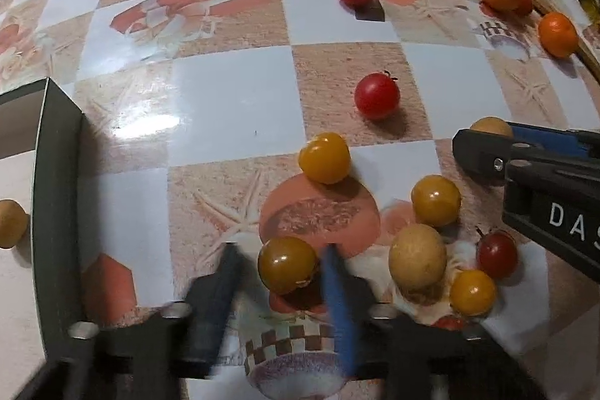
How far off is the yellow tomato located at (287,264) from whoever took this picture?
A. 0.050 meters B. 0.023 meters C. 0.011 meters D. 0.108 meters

D. 0.108 meters

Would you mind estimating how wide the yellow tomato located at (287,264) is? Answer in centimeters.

2.3 centimeters

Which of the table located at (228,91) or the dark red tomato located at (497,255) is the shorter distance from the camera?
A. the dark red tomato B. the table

A. the dark red tomato

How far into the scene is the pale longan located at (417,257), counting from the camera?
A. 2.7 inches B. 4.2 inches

B. 4.2 inches

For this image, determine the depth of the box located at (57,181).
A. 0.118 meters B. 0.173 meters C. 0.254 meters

A. 0.118 meters

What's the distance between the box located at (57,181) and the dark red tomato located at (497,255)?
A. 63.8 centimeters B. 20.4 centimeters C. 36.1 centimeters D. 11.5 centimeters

B. 20.4 centimeters

